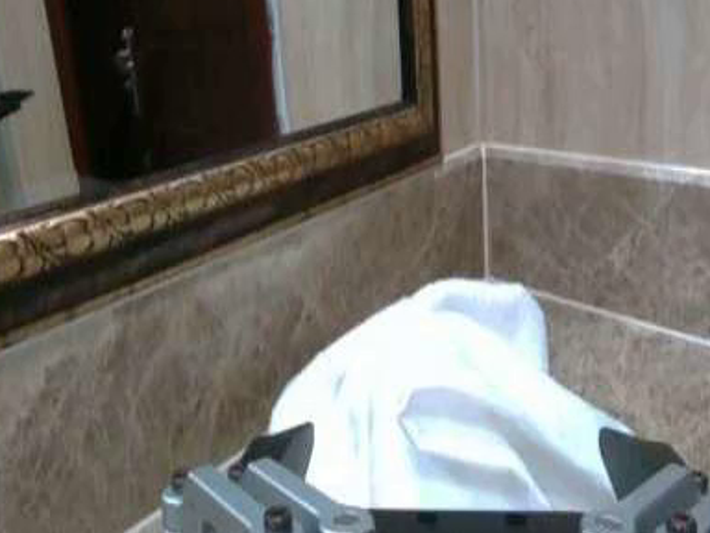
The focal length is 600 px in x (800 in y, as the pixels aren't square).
**Question:** camera to point <518, 52> distance pls
**Answer:** By my estimate, point <518, 52> is 60.9 centimeters from the camera.

**Question:** From the camera's point of view, is point <588, 369> or point <211, 237> farther away?
**Answer:** Comparing point <211, 237> with point <588, 369>, the object at greater depth is point <588, 369>.

**Question:** If I'm looking through this camera, how far away is point <662, 213>?
**Answer:** By my estimate, point <662, 213> is 52.4 centimeters from the camera.

**Question:** How far back from the lens is point <592, 128>?
**Answer:** The estimated depth of point <592, 128> from the camera is 56.7 centimeters.

**Question:** is point <71, 361> nearer to camera compared to point <685, 272>
**Answer:** Yes

**Question:** What's the 3D distance point <592, 128> to point <685, 272>?
**Answer:** Point <592, 128> and point <685, 272> are 13.6 centimeters apart.

